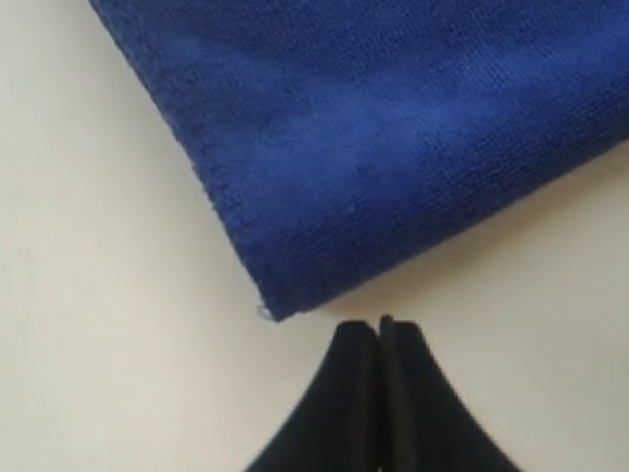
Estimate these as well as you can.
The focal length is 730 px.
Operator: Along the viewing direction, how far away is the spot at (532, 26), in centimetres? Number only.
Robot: 16.1
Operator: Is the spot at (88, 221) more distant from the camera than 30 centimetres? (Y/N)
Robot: N
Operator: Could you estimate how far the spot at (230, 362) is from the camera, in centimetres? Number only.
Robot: 16.9
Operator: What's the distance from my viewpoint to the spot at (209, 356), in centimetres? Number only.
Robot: 16.9
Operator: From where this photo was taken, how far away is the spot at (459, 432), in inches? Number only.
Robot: 3.3
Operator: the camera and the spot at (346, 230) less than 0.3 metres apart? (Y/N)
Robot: Y
